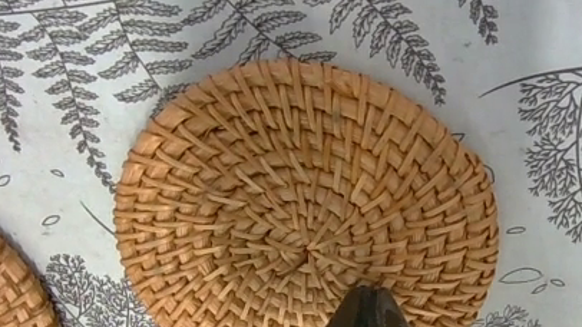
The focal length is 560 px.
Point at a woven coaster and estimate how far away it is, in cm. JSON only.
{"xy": [303, 202], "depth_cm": 14.0}
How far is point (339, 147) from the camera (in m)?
0.134
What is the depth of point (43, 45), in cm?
13.3
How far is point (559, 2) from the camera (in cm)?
12.3
